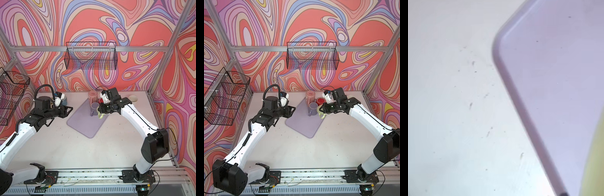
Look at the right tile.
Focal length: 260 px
Find the distance between the surface at (413,82) and the camera. Give it in cm. Answer: Roughly 55.9cm
Find the distance between the surface at (524,151) and the camera. Give it in cm. Answer: Roughly 37.7cm
Find the distance between the surface at (517,194) and the camera. Give it in cm. Answer: Roughly 38.4cm
Find the distance between the surface at (539,181) and the camera. Give it in cm. Answer: Roughly 35.9cm
Find the distance between the surface at (570,20) and the camera. Give it in cm. Answer: Roughly 32.5cm
Find the distance between the surface at (523,192) and the camera. Give it in cm. Answer: Roughly 37.7cm
